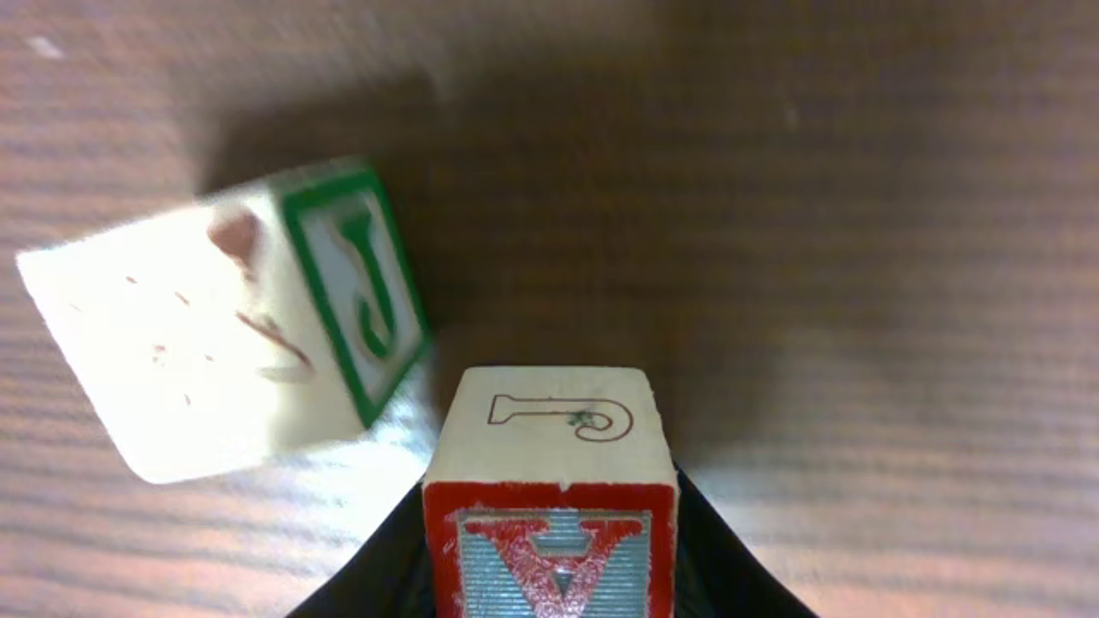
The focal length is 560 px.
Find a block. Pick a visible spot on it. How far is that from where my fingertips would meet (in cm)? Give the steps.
Where the fingertips would meet: at (543, 511), depth ~ 9.5 cm
Block: at (552, 491), depth ~ 6.6 cm
Forward = object depth - fingertip depth = 6.6 - 9.5 = -2.9 cm
Right of the fingertips ~ 0.1 cm
Down from the fingertips ~ -1.3 cm
Distance = sqrt(forward**2 + right**2 + down**2) = sqrt((-2.9)**2 + 0.1**2 + (-1.3)**2) = 3.2 cm
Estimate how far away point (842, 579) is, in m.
0.102
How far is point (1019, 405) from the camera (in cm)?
8.9
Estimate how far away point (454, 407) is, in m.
0.081
